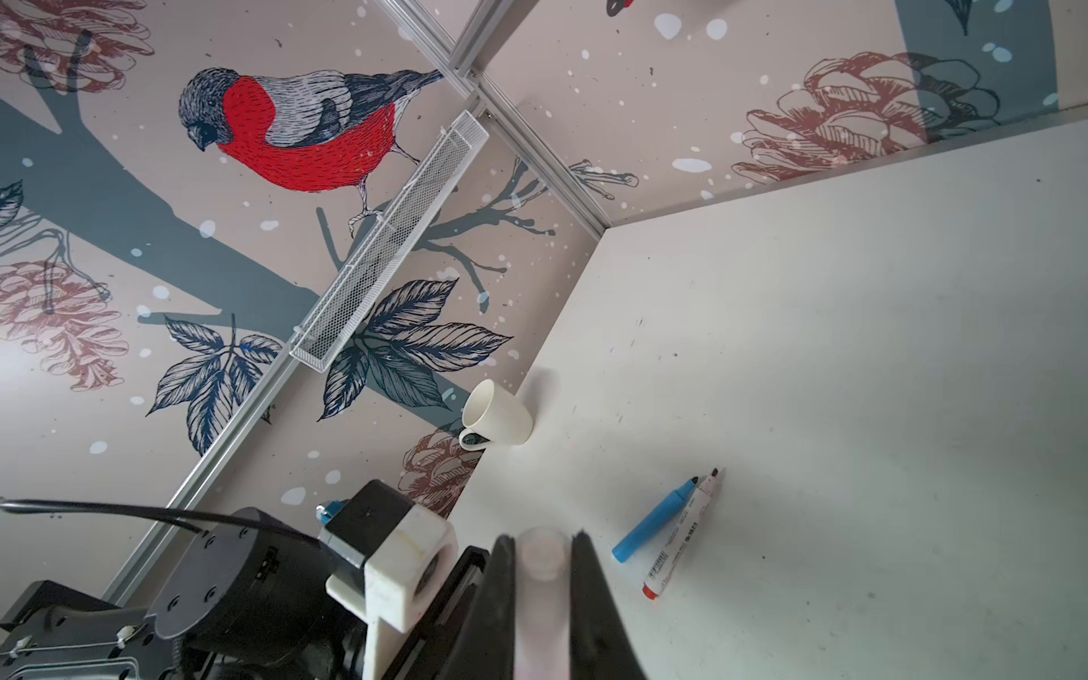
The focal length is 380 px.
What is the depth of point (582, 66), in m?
0.595
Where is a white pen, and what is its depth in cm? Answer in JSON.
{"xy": [685, 527], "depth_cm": 36.9}
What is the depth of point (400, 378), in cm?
71.2
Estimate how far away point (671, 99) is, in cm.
56.3
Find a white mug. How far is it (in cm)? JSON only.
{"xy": [496, 416], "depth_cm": 60.8}
